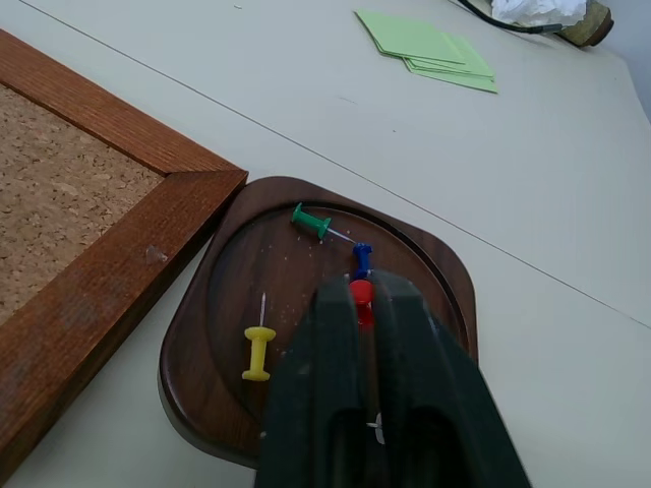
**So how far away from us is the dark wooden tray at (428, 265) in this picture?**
16 centimeters

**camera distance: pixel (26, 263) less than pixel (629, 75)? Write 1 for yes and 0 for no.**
1

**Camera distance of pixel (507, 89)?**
34 centimeters

